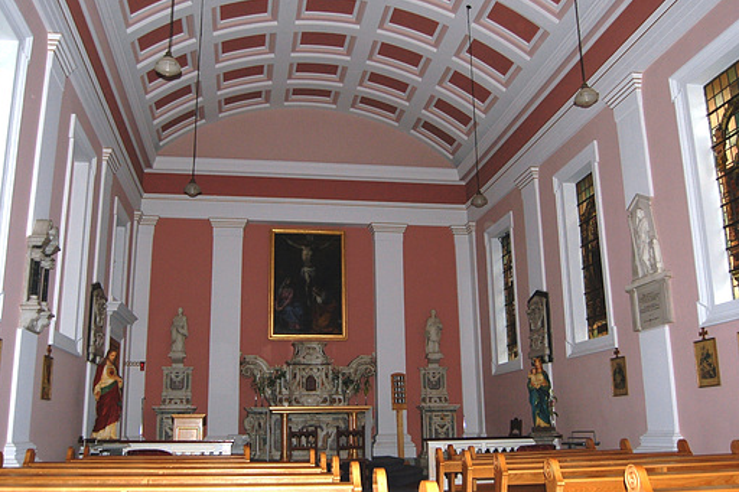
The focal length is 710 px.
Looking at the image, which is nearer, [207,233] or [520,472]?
[520,472]

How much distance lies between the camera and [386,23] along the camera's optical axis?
12.3 meters

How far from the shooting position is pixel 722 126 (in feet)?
25.5

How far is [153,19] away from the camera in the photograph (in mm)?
10568

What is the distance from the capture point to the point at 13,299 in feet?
22.7

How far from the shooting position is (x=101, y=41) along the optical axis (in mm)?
9742

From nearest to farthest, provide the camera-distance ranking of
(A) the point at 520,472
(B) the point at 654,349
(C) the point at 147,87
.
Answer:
(A) the point at 520,472, (B) the point at 654,349, (C) the point at 147,87

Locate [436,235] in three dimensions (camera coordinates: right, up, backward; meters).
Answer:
(1.47, 0.22, -15.48)

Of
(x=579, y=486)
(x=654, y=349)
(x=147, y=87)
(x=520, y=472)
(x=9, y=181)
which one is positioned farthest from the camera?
(x=147, y=87)

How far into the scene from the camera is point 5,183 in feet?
21.5

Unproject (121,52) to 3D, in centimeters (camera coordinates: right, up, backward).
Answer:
(-375, 293, -1066)

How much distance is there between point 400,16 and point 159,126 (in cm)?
526

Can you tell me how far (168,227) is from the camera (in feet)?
47.6

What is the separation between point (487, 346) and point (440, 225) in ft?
9.50

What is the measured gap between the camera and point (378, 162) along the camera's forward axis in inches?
614

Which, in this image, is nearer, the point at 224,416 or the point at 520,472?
the point at 520,472

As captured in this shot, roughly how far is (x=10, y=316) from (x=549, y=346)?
7.77 m

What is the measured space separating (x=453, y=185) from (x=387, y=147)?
170cm

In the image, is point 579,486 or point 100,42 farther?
point 100,42

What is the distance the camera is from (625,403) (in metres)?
9.07

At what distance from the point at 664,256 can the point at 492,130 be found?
230 inches

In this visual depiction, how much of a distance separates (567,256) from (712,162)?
129 inches

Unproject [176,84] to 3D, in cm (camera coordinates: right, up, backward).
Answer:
(-356, 299, -1300)
